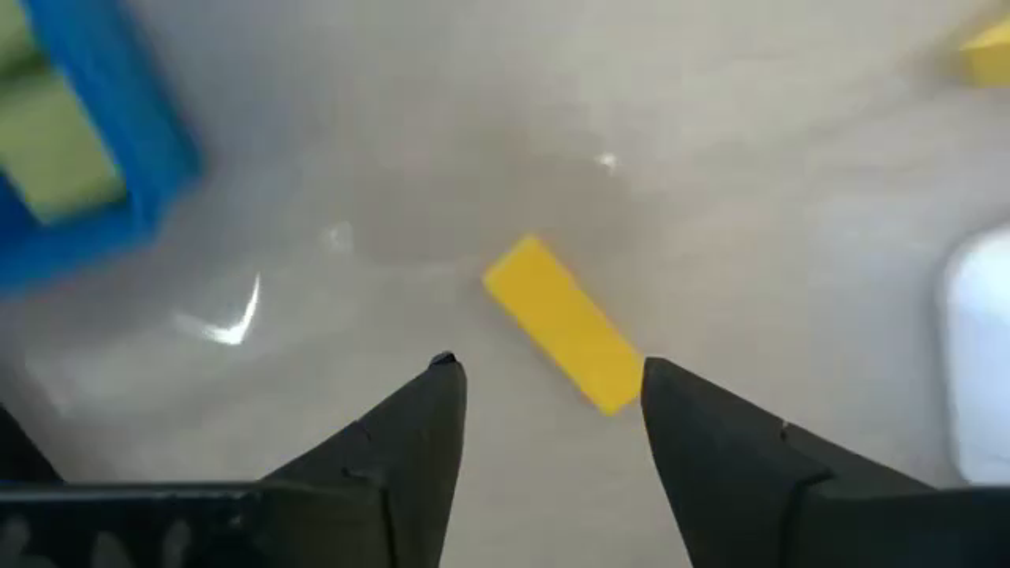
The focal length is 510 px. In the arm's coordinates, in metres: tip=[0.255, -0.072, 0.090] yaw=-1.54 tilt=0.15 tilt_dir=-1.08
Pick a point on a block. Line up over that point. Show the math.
Block: at (531, 284)
Spot straight below the gripper: (511, 284)
Offset right in the picture ≈ 0.007 m
Offset up in the picture ≈ -0.001 m
Picture right, in the arm's axes = (cos(yaw), sin(yaw)) = (cos(-1.54), sin(-1.54)) = (0.031, -1.000)
Picture up, in the arm's axes = (-sin(yaw), cos(yaw)) = (1.000, 0.031)
Move = offset right · picture right + offset up · picture up = 0.007 · (0.031, -1.000) + (-0.001) · (1.000, 0.031) = (-0.001, -0.007) m
New position = tip + move = (0.255, -0.072) + (-0.001, -0.007) = (0.254, -0.079) m
Length of the move = √((-0.001)² + (-0.007)²) = 0.007 m
Lined up before the move (within 0.02 m)? 0.007 < 0.02, so yes
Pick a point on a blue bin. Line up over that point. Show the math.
Blue bin: at (86, 33)
Spot straight below the gripper: (511, 284)
Offset right in the picture ≈ -0.118 m
Offset up in the picture ≈ 0.079 m
Picture right, in the arm's axes = (cos(yaw), sin(yaw)) = (cos(-1.54), sin(-1.54)) = (0.031, -1.000)
Picture up, in the arm's axes = (-sin(yaw), cos(yaw)) = (1.000, 0.031)
Move = offset right · picture right + offset up · picture up = -0.118 · (0.031, -1.000) + 0.079 · (1.000, 0.031) = (0.075, 0.120) m
New position = tip + move = (0.255, -0.072) + (0.075, 0.120) = (0.330, 0.048) m
Length of the move = √(0.075² + 0.120²) = 0.142 m
Lined up before the move (within 0.02 m)? 0.142 ≥ 0.02, so no
